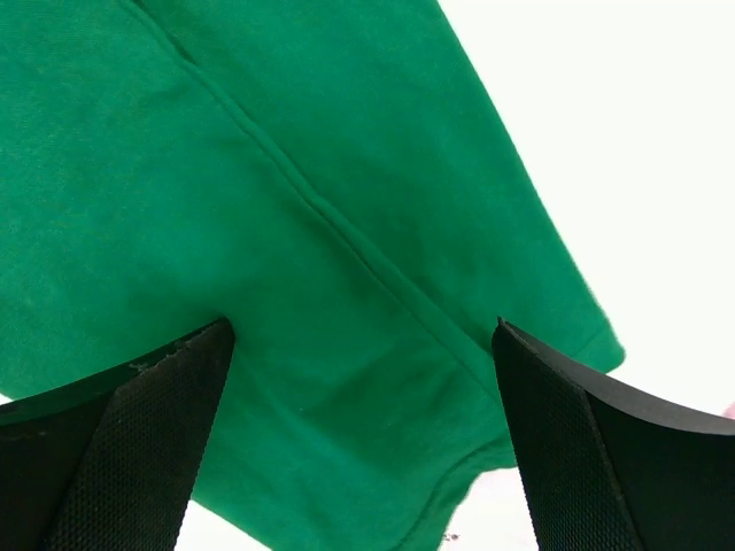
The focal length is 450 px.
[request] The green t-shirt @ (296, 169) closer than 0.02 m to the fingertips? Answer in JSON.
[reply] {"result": false}
